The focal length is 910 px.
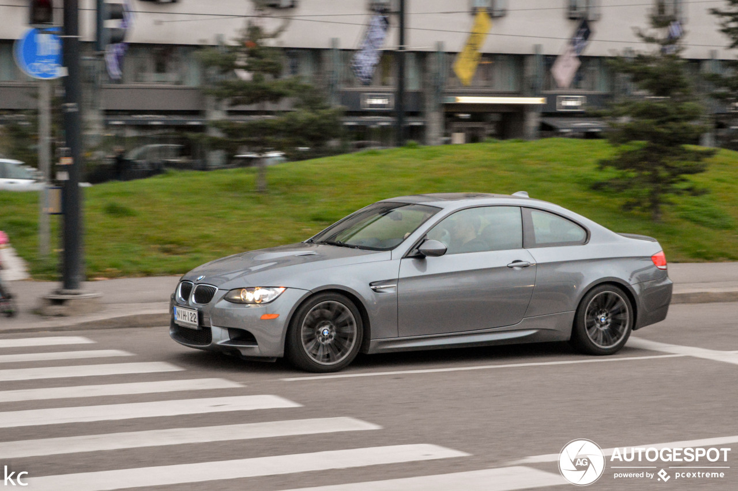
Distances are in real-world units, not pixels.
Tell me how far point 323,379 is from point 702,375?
323cm

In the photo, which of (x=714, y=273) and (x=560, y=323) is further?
(x=714, y=273)

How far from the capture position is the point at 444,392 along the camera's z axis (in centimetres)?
692

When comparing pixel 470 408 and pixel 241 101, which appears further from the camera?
pixel 241 101

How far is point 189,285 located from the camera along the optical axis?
306 inches

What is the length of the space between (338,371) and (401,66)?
18.7m

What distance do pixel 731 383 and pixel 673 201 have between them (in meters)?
12.2

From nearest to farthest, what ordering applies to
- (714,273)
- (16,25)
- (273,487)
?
(273,487) < (714,273) < (16,25)

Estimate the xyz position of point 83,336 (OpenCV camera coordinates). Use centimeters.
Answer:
(-298, 95, 952)

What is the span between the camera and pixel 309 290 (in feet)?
23.9

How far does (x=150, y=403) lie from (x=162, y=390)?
0.38m

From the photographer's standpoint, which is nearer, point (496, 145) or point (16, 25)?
point (496, 145)

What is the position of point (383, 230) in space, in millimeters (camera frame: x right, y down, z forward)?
(133, -136, 8242)

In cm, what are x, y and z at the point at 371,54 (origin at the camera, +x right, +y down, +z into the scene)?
(12, -894, 4269)

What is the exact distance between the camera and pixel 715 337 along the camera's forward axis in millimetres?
9930

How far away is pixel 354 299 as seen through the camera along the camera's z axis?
7.53 meters

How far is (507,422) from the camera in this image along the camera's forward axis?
19.8 feet

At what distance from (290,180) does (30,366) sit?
38.8ft

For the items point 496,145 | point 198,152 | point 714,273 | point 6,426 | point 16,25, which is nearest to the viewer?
point 6,426

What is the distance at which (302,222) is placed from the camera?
16.3m

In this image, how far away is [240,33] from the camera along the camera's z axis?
17922mm

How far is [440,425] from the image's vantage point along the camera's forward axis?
5.93 meters

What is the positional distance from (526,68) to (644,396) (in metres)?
40.5
